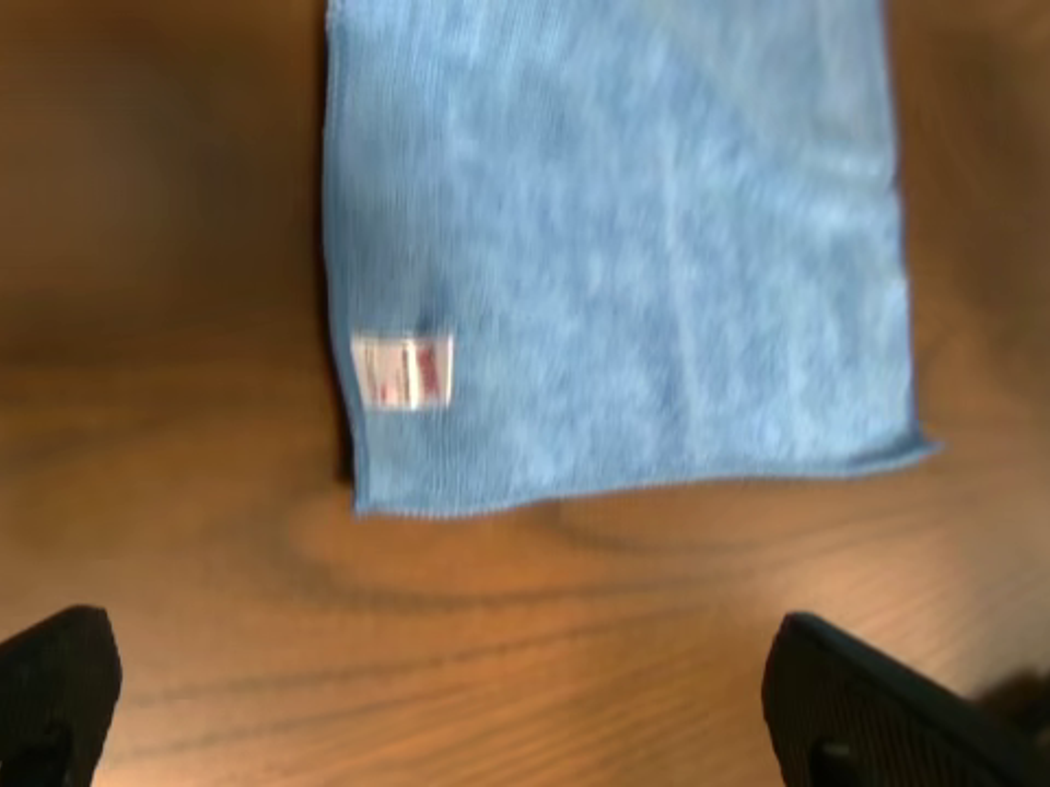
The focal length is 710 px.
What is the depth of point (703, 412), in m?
0.278
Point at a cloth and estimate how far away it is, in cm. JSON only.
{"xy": [611, 200], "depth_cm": 26.5}
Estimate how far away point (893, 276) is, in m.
0.347
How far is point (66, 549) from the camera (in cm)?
17.6
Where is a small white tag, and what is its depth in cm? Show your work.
Position in the image: (401, 363)
Opposite edges: (402, 339), (402, 409)
Size in the image = 409 - 339 = 70 px
Actual size ~ 2.2 cm
Depth = focal length * actual size / size in the image = 710 * 2.2 / 70 = 22.3 cm
